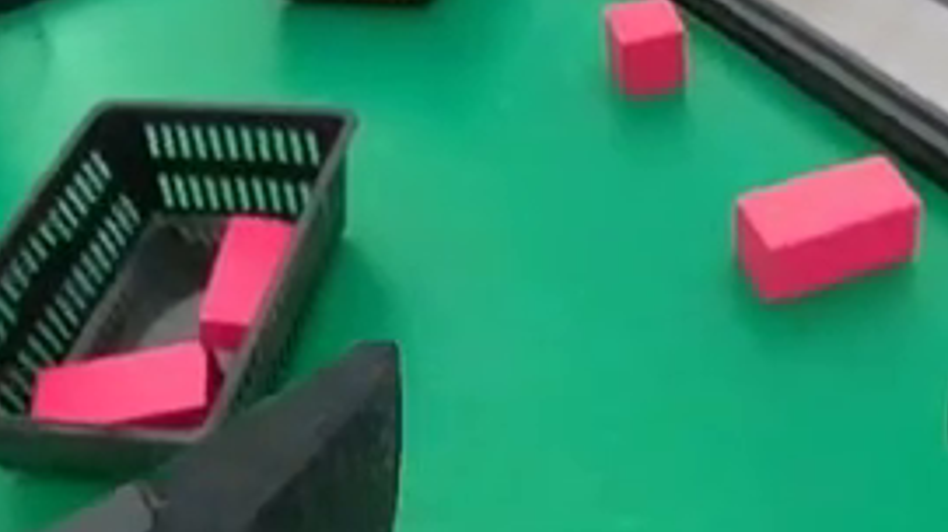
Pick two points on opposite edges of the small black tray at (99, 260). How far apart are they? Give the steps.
Physical size ~ 15.6 cm
Edge pixels: (22, 466), (283, 110)
Apparent size = sqrt((283 - 22)**2 + (466 - 110)**2) = 441 px
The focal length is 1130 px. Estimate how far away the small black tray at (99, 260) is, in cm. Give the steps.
Distance = focal length * physical size / apparent size = 1130 * 15.6 / 441 = 40.0 cm
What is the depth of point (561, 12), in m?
0.568
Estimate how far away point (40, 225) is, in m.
0.410
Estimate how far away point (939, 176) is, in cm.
45.0
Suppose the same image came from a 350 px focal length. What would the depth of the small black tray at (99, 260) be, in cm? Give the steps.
Distance = focal length * physical size / apparent size = 350 * 15.6 / 441 = 12.4 cm
